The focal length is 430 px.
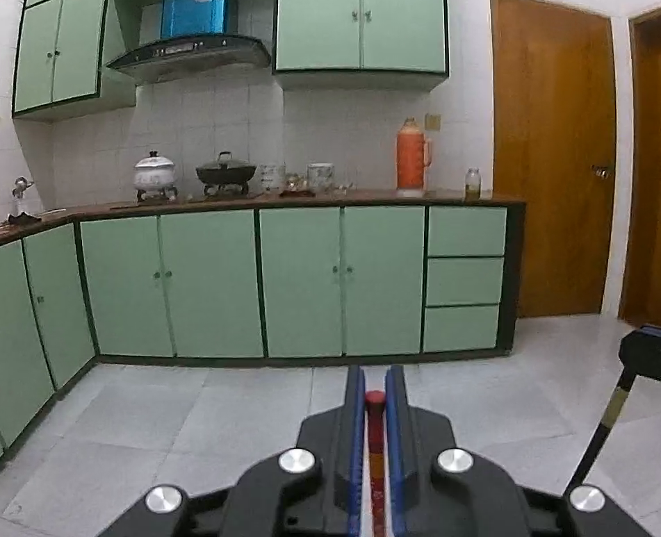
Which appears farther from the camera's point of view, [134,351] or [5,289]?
[134,351]

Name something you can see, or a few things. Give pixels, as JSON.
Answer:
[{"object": "red-topped wooden chopstick", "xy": [376, 488]}]

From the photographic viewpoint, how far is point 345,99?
220.8 cm

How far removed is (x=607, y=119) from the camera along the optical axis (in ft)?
7.146

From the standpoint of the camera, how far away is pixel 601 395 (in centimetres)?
151.6

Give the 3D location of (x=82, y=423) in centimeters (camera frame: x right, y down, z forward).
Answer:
(-104.2, 62.5, 146.6)

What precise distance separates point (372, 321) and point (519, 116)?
1.470 meters

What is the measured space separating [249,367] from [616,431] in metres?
1.652

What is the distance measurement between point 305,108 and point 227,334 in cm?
125.8

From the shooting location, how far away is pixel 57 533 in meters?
0.879

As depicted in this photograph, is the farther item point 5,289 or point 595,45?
point 595,45

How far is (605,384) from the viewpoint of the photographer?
5.273ft

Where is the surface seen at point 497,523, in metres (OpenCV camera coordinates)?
(0.027, 0.044, 0.059)

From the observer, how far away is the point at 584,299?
247.6cm

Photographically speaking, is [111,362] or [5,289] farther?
[111,362]

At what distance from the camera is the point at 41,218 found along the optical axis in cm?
167.9

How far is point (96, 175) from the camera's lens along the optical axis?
2.316m

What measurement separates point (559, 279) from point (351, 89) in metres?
1.732
